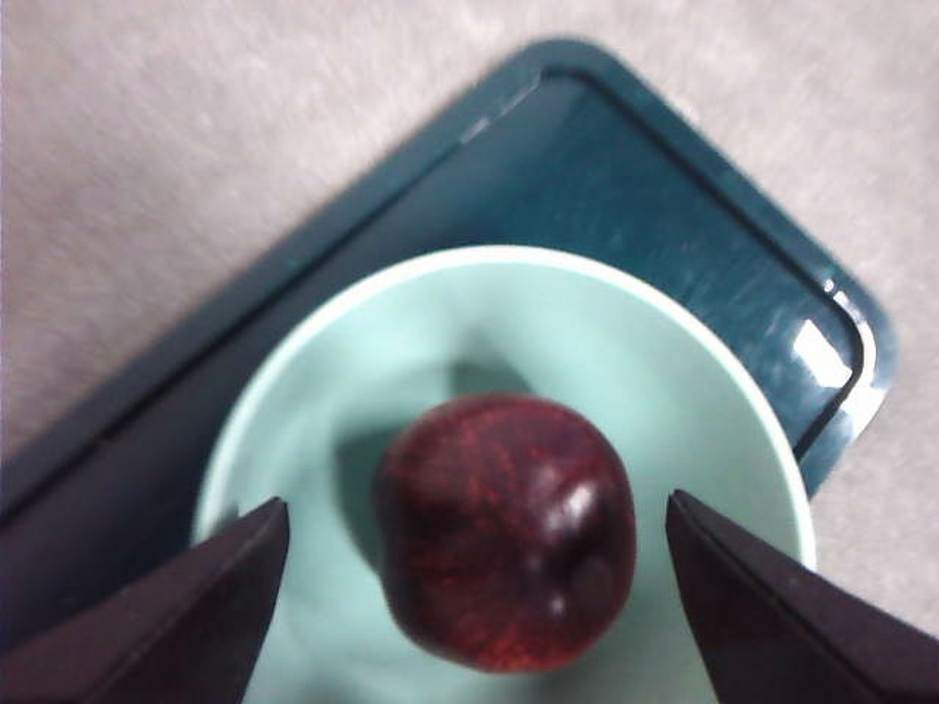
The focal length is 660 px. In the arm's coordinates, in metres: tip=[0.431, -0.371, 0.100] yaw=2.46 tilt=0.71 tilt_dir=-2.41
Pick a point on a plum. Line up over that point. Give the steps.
Plum: pixel (508, 533)
Going straight down, the gripper lands at: (485, 512)
Gap right in the image ≈ 0.003 m
Gap up in the image ≈ -0.004 m
Image right, in the arm's axes = (cos(yaw), sin(yaw)) = (cos(2.46), sin(2.46)) = (-0.777, 0.630)
Image up, in the arm's axes = (-sin(yaw), cos(yaw)) = (-0.630, -0.777)
Move = gap right × image right + gap up × image up = 0.003 × (-0.777, 0.630) + (-0.004) × (-0.630, -0.777) = (0.000, 0.005) m
Goal = tip + move = (0.431, -0.371) + (0.000, 0.005) = (0.431, -0.366) m
Length of the move = √(0.000² + 0.005²) = 0.005 m
Lined up to begin with (within 0.02 m)? 0.005 < 0.02, so yes
